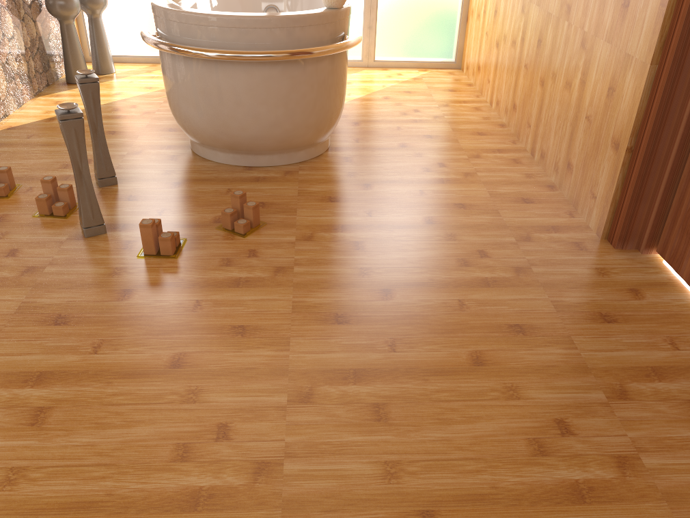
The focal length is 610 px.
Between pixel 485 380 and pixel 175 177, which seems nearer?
pixel 485 380

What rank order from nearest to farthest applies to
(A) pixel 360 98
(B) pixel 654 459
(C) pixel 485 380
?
(B) pixel 654 459 → (C) pixel 485 380 → (A) pixel 360 98

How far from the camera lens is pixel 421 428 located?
4.86ft

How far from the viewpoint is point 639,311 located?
1.92 m

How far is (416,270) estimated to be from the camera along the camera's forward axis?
209 centimetres

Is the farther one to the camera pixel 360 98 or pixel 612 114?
pixel 360 98

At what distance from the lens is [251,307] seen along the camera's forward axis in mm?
1885

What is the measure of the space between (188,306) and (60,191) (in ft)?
2.94

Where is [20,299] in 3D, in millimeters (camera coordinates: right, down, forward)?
(-1008, 126, 1884)

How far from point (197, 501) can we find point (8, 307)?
98 cm

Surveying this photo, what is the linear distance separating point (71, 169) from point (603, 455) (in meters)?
2.43

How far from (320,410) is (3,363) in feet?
2.87

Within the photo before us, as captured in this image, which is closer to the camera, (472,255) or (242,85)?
(472,255)

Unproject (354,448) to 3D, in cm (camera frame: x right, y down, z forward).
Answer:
(2, 44, 142)

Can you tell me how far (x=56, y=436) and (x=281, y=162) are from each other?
1.71 metres

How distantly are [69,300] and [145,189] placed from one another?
2.68 feet

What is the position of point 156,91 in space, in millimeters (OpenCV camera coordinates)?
(-1186, -1048, 3801)

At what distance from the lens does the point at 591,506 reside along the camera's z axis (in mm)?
1304

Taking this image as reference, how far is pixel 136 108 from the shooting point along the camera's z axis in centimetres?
351

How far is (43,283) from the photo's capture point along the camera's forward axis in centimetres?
196

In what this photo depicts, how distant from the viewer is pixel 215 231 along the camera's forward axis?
2292 mm

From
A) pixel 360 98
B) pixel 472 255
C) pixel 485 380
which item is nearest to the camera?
pixel 485 380

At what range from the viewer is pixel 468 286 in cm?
202
